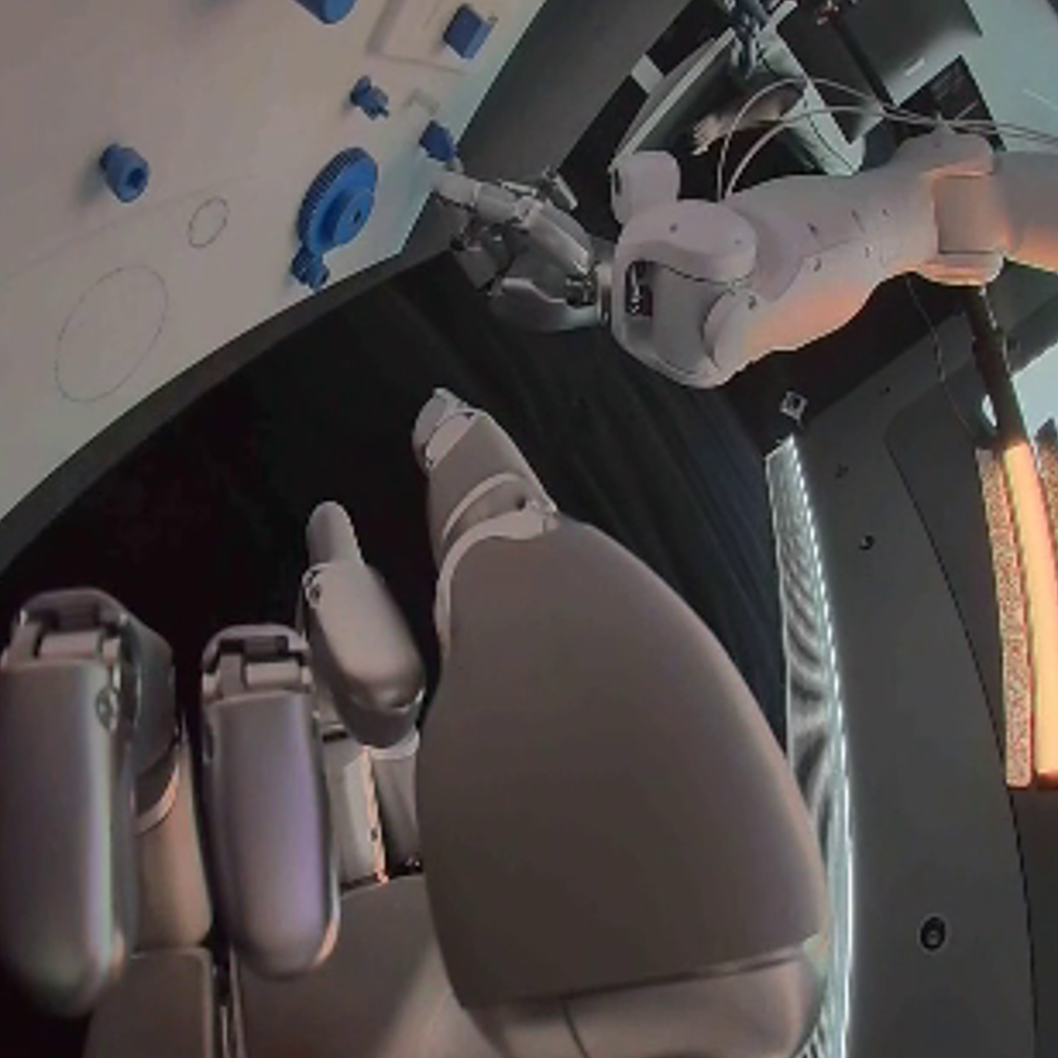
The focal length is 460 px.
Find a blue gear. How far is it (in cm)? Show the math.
Pixel: (338, 204)
Opposite edges: (293, 272), (369, 157)
Size in the image = √((369 − 293)² + (272 − 157)²) = 138 px
Physical size ≈ 7.6 cm
Depth = focal length × physical size ÷ size in the image = 460 × 7.6 ÷ 138 = 25.3 cm
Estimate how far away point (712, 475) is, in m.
1.629
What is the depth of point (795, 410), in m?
2.271
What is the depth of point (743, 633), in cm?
131.0
